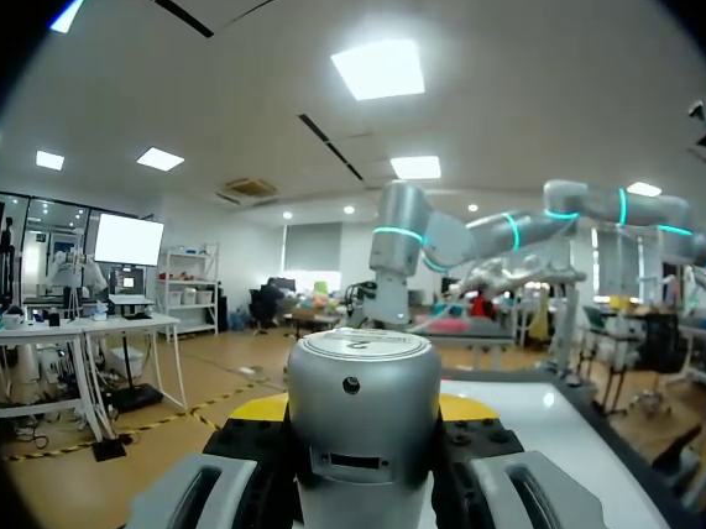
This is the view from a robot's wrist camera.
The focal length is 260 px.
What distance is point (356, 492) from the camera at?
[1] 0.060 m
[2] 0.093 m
1
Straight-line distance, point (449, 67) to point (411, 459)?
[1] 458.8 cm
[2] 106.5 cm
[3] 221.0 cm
3
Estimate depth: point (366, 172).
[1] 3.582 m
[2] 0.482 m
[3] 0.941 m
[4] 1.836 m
1
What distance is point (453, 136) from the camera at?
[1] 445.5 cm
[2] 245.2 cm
2
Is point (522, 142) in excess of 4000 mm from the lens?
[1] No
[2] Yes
1
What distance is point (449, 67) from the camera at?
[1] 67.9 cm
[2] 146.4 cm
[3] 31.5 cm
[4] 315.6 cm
2
